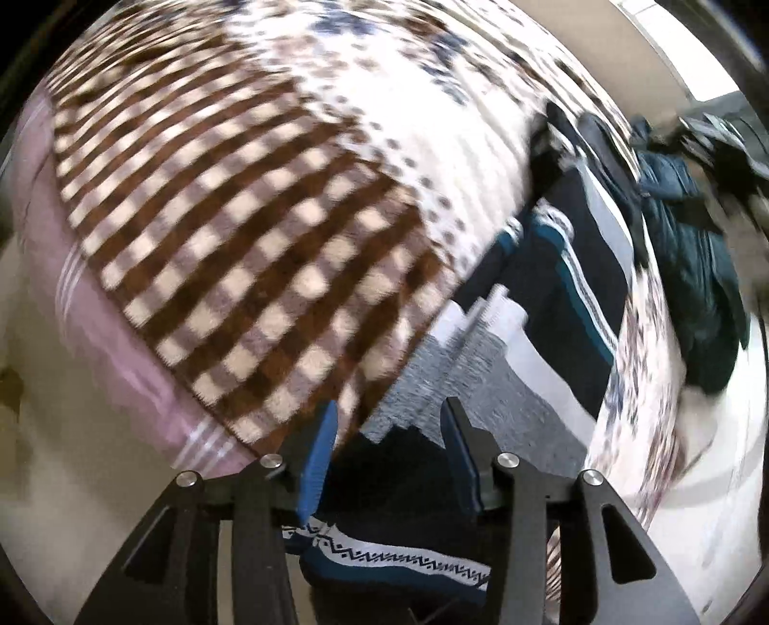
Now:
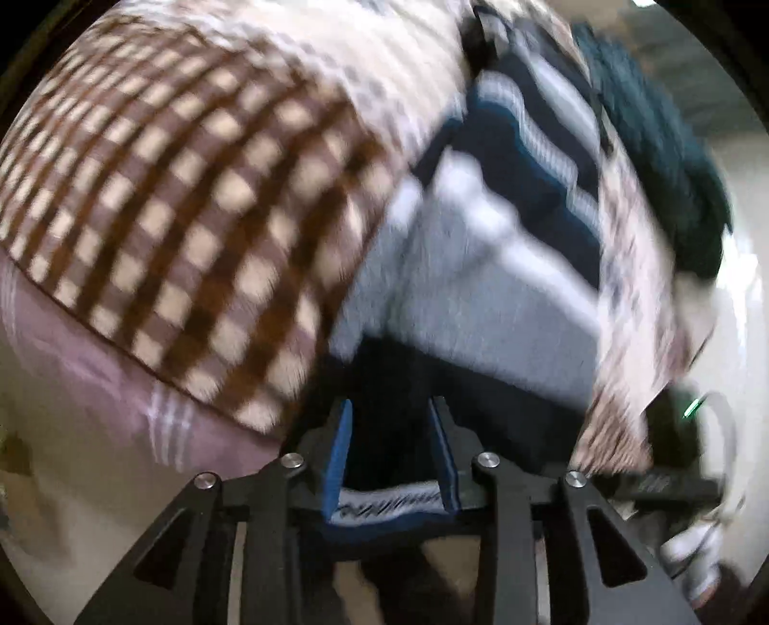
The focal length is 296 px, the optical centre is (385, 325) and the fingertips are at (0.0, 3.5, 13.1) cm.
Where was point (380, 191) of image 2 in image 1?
[429, 305]
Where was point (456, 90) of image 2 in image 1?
[514, 205]
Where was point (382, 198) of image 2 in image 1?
[429, 313]
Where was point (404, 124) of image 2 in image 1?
[460, 248]
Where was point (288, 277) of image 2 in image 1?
[340, 366]
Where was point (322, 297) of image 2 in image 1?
[363, 388]
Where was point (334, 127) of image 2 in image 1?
[402, 236]
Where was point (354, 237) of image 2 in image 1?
[400, 343]
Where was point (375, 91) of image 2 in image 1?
[443, 202]
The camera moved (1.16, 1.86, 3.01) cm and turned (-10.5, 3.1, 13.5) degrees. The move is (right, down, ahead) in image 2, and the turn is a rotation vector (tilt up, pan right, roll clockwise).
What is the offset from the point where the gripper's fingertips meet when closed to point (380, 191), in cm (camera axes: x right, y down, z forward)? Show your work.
Match in image 1: (429, 305)
Lens distortion: too large to triangulate
Depth by eye ≈ 13.0 cm
Right of the camera ≈ -0.2 cm
Down from the camera ≈ -6.4 cm
Offset = (right, down, depth) - fingertips = (-0.2, -6.4, 13.0) - (0.0, 3.5, 13.1) = (-0.2, -9.9, -0.1) cm
Is that point where the fingertips would close? no
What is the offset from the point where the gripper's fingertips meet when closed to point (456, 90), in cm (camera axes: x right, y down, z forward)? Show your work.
Match in image 1: (514, 205)
Lens distortion: too large to triangulate
Depth by eye ≈ 16.8 cm
Right of the camera ≈ 5.4 cm
Down from the camera ≈ -17.9 cm
Offset = (right, down, depth) - fingertips = (5.4, -17.9, 16.8) - (0.0, 3.5, 13.1) = (5.4, -21.4, 3.7) cm
Is that point where the fingertips would close? no
